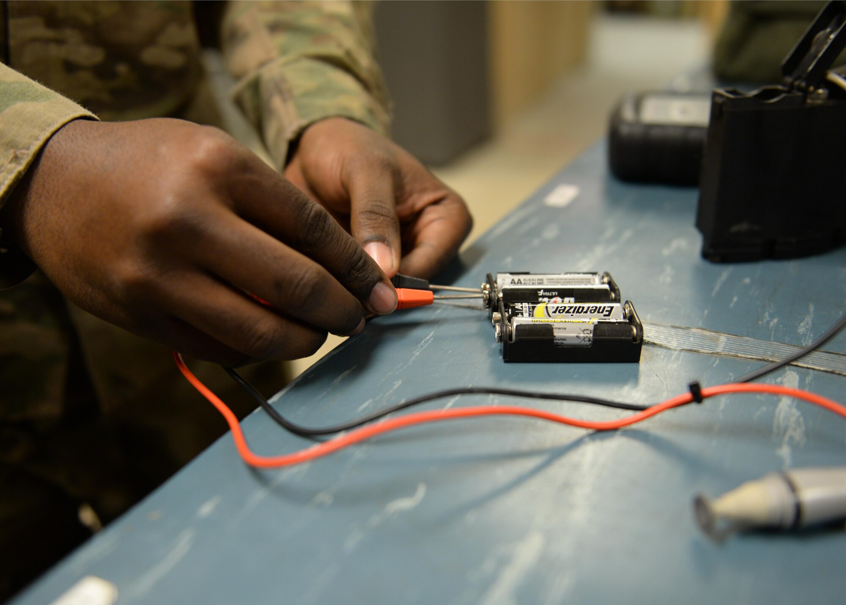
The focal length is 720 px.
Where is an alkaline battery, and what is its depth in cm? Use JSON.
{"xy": [568, 333], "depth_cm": 25.8}
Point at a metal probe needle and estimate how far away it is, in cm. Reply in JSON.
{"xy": [454, 288], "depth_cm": 30.7}
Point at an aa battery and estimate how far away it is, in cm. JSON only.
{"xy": [553, 288], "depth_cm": 28.9}
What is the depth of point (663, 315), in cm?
29.5
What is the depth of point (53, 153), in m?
0.240
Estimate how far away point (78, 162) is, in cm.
23.5
